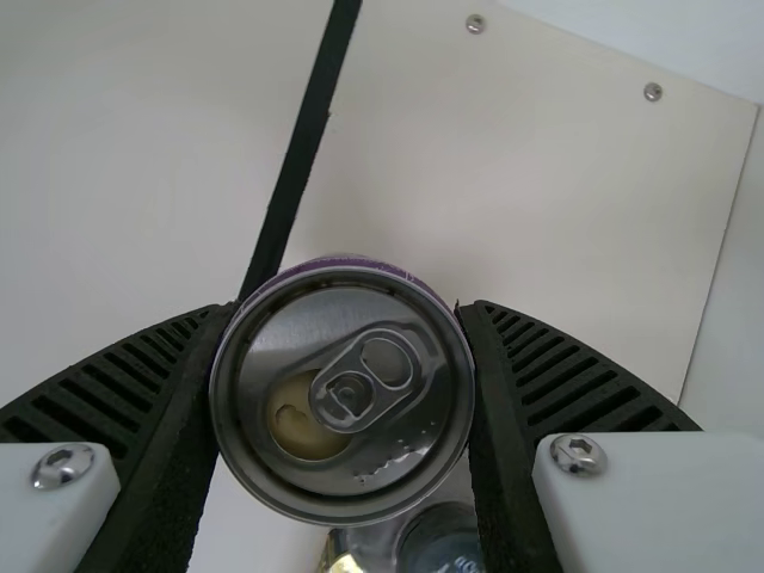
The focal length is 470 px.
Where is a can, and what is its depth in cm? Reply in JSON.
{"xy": [343, 373], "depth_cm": 9.5}
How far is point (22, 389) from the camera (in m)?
0.289
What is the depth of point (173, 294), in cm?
30.0
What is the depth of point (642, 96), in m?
0.340
